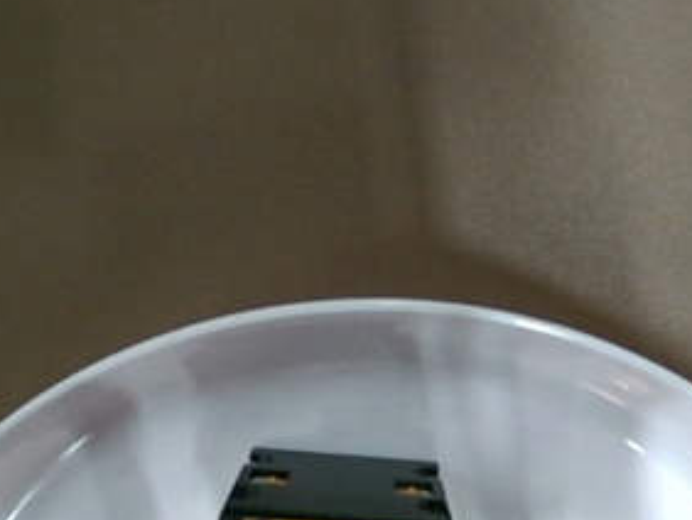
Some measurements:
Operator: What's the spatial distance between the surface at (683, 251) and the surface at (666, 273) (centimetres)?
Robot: 0.5 cm
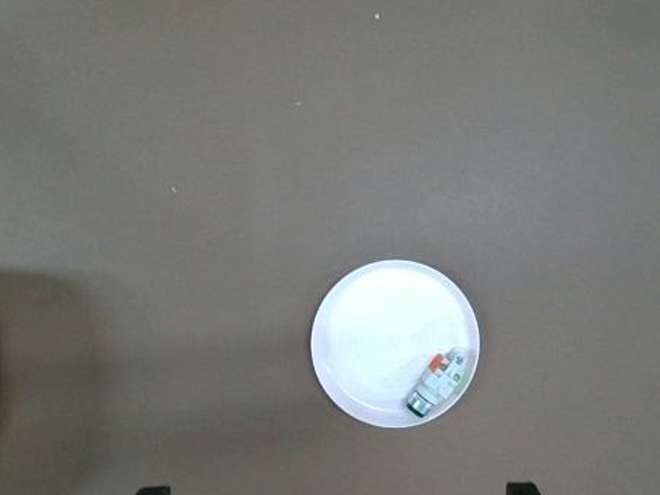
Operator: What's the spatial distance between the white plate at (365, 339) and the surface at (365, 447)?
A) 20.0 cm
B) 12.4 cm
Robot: B
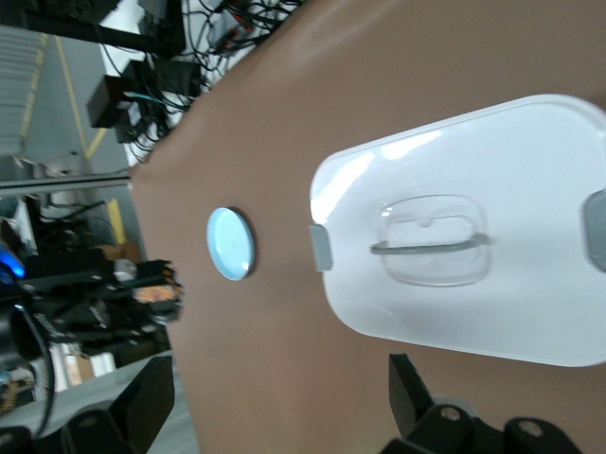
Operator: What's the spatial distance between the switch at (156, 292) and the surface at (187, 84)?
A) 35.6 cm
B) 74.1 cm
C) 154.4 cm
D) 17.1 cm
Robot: B
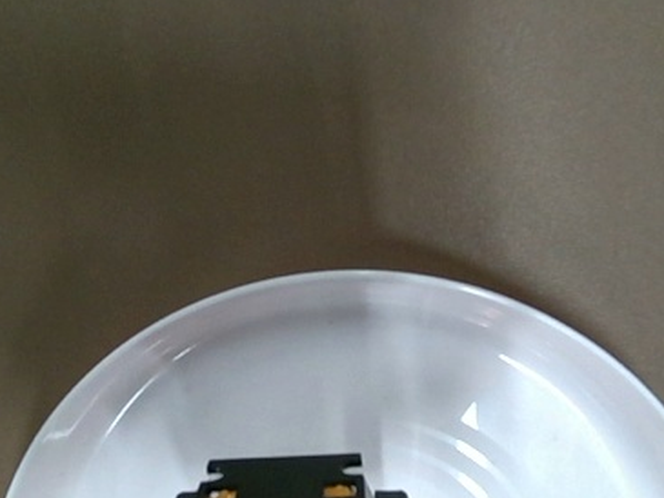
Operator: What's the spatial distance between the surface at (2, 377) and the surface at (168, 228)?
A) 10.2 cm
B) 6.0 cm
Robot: B
